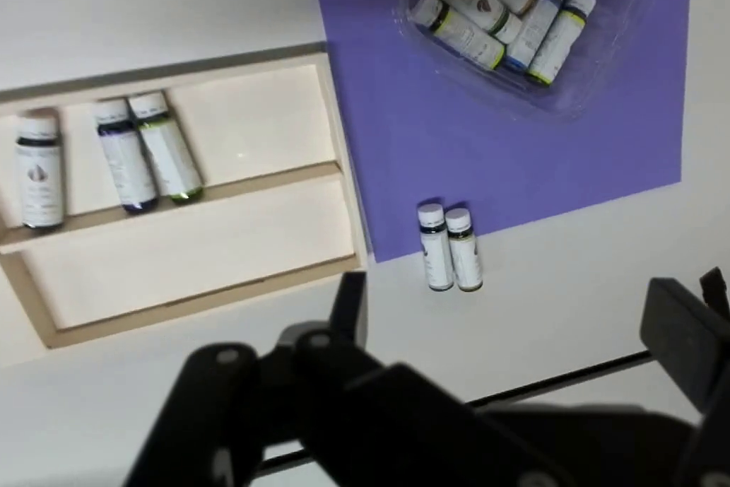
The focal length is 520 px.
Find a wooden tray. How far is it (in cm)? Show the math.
Location: (121, 273)
Edge pixels: (132, 72), (183, 315)
Size in the image = sqrt((183 - 132)^2 + (315 - 72)^2) = 248 px
Physical size: about 19.1 cm
Distance = focal length * physical size / size in the image = 520 * 19.1 / 248 = 40.0 cm
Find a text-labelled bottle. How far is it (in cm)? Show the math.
Location: (177, 173)
Edge pixels: (145, 95), (189, 202)
Size in the image = sqrt((189 - 145)^2 + (202 - 95)^2) = 116 px
Physical size: about 8.0 cm
Distance = focal length * physical size / size in the image = 520 * 8.0 / 116 = 35.9 cm
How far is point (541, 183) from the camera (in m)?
0.49
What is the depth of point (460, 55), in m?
0.41
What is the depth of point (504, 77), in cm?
43.8
